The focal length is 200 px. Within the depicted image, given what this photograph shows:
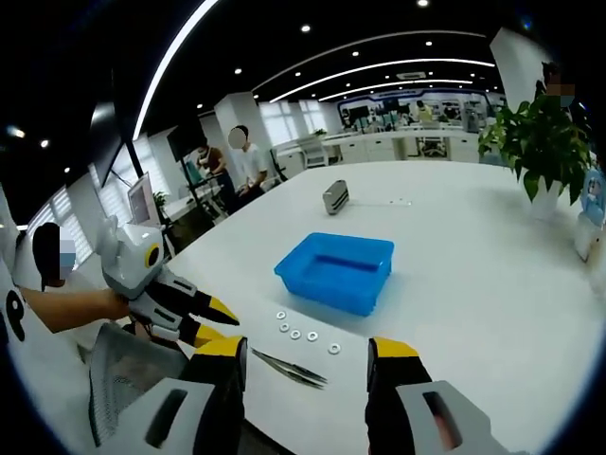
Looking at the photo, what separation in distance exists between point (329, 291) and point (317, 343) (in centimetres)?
7.5

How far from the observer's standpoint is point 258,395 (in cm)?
19.0

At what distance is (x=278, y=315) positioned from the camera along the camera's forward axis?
12.08 inches

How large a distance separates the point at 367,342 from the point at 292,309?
0.443 ft

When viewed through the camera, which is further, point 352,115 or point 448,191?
point 352,115

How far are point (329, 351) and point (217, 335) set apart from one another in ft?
0.46

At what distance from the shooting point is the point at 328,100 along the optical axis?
16.802ft

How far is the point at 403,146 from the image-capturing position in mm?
2604

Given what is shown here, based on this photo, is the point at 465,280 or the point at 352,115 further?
the point at 352,115

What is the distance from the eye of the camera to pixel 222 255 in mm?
548

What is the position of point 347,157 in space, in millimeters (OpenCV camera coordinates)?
(586, -1160, 2625)

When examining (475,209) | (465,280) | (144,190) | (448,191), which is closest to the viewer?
(465,280)

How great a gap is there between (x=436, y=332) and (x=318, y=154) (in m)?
2.90

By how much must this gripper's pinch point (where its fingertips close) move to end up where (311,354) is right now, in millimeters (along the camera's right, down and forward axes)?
(4, 87, 106)

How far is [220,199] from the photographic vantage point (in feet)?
7.33

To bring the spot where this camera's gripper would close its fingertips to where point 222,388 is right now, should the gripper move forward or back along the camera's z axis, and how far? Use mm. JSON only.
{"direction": "back", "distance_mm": 71}

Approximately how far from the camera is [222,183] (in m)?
2.28

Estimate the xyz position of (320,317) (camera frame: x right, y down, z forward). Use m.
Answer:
(0.022, 0.115, 0.283)

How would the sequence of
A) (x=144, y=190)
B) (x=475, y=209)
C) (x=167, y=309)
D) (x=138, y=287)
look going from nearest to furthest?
(x=138, y=287)
(x=167, y=309)
(x=475, y=209)
(x=144, y=190)

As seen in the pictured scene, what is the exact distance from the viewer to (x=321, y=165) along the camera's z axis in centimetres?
282.9

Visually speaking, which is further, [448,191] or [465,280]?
[448,191]

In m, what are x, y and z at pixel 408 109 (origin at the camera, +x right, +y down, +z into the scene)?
(2.406, -3.047, 3.489)

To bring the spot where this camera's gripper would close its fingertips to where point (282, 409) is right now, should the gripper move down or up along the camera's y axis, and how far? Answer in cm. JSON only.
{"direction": "down", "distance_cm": 13.6}

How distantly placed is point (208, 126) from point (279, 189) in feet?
13.16

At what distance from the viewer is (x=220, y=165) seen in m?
2.25

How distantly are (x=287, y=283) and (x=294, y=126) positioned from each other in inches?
223.35

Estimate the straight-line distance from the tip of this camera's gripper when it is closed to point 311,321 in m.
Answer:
0.17
